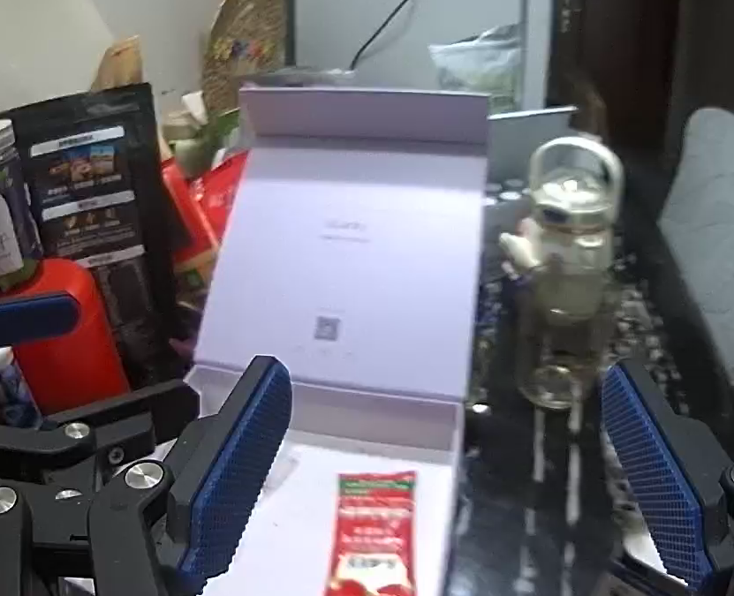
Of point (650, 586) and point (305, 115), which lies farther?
point (305, 115)

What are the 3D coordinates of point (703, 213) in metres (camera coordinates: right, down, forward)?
(0.483, -0.111, 0.670)

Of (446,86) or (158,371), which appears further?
(446,86)

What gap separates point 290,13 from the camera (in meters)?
0.98

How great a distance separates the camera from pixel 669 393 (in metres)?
0.45

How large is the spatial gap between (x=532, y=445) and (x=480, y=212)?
0.20 m

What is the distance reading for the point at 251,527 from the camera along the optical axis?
0.36 meters

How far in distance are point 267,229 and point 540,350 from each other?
9.84 inches

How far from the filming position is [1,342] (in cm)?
17.7

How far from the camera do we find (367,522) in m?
0.36

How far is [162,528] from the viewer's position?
0.08m

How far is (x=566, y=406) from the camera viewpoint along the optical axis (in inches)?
17.78

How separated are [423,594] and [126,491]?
28.9 centimetres

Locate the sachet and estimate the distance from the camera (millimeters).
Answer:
(371, 553), 334 millimeters

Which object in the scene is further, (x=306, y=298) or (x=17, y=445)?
(x=306, y=298)

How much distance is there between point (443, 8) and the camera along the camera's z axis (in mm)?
895

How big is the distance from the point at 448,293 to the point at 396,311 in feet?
0.14

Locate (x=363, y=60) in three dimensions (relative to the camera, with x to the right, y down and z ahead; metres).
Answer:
(-0.016, -0.458, 0.988)
